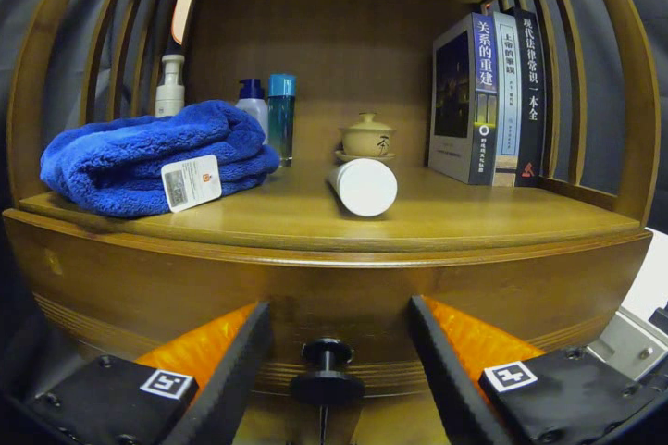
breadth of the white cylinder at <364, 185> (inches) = 1.5
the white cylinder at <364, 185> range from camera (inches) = 7.5
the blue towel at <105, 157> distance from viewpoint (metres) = 0.129
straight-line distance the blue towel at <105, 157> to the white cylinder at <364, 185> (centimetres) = 15.7
